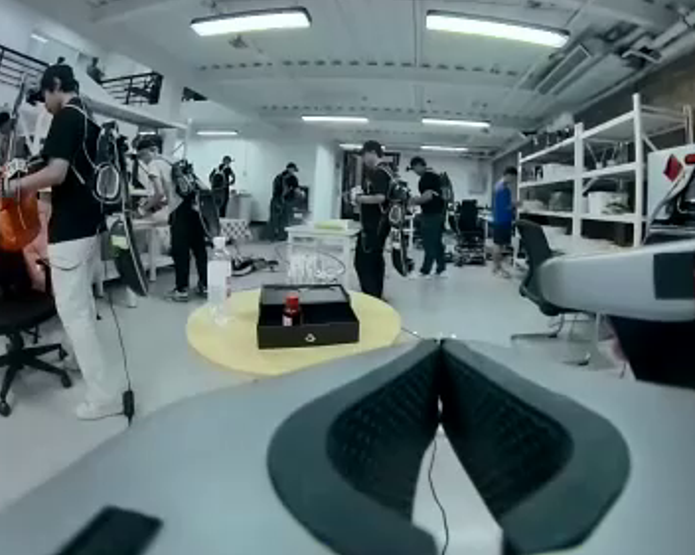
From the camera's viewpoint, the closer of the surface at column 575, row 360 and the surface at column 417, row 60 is the surface at column 575, row 360.
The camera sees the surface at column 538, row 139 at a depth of 3.25 m.
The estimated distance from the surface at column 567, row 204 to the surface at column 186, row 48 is 5.29 m.
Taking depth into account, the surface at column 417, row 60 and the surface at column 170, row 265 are 4.20 m apart.
